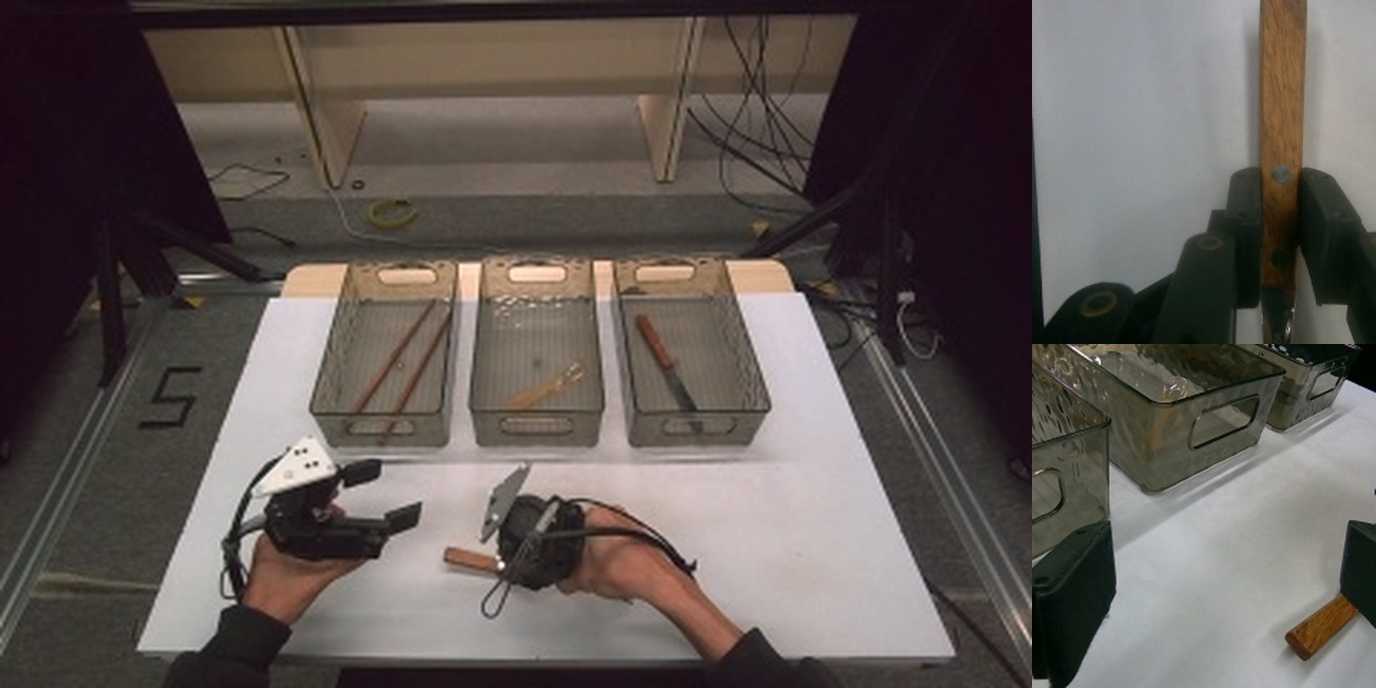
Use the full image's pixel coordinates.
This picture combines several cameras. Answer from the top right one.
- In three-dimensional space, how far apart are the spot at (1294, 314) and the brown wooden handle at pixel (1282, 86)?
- 65 mm
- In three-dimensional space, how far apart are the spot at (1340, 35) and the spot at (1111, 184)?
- 105 mm
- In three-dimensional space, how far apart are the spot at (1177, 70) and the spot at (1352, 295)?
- 99 mm
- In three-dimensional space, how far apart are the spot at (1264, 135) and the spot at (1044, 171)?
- 89 mm
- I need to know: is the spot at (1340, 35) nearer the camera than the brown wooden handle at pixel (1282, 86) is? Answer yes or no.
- No
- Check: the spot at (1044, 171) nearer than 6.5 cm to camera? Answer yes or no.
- No
